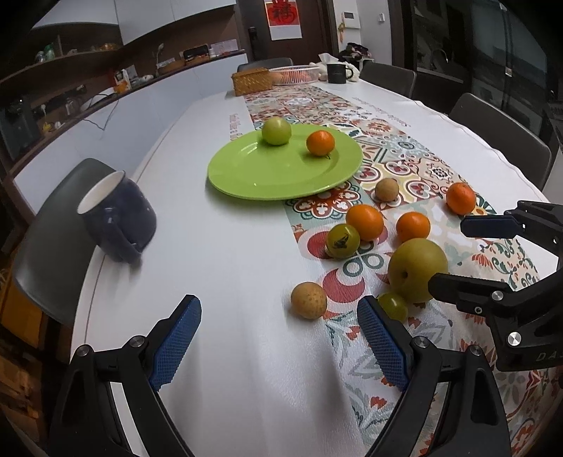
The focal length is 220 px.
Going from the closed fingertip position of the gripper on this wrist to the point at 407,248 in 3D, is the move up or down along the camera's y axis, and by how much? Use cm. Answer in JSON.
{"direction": "up", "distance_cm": 2.8}

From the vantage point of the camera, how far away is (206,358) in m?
0.144

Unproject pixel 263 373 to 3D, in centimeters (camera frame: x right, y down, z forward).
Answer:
(-1.1, 9.6, 13.3)

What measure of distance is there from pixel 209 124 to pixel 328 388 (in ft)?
2.028

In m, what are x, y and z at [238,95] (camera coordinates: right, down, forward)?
(-0.172, -0.600, 0.750)

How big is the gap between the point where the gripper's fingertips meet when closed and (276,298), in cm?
4.4

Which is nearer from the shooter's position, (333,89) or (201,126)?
(201,126)

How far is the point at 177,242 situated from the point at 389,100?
72.6 centimetres

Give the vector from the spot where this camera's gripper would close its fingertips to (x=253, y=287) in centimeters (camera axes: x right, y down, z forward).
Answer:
(-2.2, 0.6, 5.1)

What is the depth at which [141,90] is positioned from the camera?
1.156 m

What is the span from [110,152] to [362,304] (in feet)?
4.342

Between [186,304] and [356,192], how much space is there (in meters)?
0.219

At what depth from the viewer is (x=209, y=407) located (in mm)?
117

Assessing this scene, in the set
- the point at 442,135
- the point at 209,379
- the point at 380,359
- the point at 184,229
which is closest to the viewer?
the point at 380,359

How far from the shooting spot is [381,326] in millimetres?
83

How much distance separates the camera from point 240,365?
13.9 centimetres

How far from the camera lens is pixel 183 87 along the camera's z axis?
1403 millimetres

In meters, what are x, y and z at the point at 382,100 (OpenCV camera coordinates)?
(0.335, -0.451, 0.535)

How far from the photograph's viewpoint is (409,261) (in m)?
0.128

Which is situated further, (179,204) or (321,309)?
(179,204)

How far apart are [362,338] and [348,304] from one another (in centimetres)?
3.0

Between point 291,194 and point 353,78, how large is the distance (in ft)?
3.116

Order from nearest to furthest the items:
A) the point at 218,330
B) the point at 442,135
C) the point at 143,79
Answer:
the point at 218,330 → the point at 442,135 → the point at 143,79

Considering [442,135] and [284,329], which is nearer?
[284,329]

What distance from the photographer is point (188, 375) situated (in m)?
0.134

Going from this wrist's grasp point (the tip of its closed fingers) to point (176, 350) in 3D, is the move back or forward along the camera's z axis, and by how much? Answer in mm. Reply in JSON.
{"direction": "back", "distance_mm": 50}

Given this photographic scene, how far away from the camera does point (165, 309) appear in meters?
0.176
